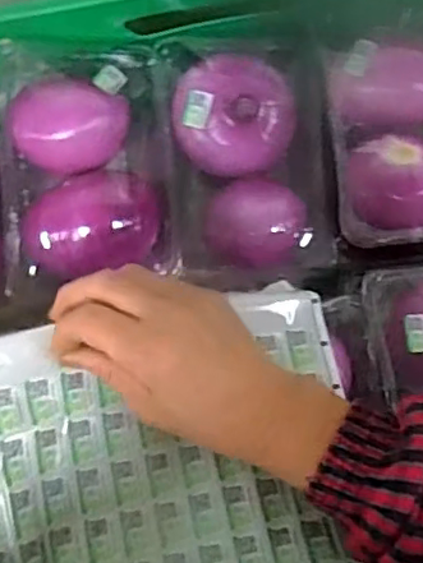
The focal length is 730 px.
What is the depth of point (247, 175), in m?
0.51
